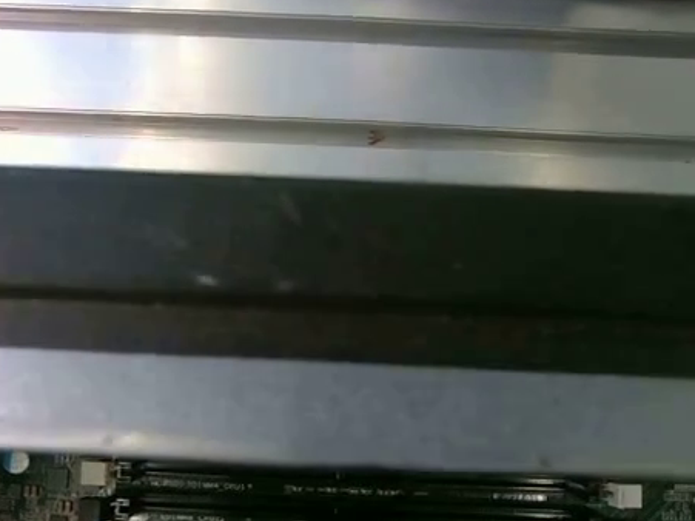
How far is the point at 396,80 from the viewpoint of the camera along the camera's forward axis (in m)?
0.231

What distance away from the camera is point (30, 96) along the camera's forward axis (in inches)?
8.58

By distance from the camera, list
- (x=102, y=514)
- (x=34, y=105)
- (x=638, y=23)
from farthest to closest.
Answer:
(x=638, y=23) → (x=34, y=105) → (x=102, y=514)

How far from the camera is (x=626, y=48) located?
0.240 m

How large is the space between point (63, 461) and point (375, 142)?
0.497 feet

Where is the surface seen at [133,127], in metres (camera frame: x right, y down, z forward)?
(-0.078, -0.048, 0.221)

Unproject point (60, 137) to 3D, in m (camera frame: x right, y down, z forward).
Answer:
(-0.105, -0.045, 0.219)

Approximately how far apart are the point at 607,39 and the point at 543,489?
6.50 inches

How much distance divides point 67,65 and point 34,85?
0.045 feet

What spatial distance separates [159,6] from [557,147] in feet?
0.510

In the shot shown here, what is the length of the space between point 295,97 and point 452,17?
6.6cm

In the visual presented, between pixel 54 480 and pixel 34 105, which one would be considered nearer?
pixel 54 480

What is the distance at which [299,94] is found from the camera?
0.227m

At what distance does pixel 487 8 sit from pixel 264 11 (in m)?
0.083

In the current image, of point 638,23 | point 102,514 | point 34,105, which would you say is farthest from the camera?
point 638,23

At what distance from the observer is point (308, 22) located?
9.11 inches

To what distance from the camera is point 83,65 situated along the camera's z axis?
222 mm

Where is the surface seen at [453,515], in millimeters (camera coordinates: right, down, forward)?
(32, 77, 181)

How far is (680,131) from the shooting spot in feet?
0.775

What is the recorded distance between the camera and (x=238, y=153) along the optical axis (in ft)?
0.734

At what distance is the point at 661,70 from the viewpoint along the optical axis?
240 millimetres

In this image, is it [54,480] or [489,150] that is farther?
[489,150]
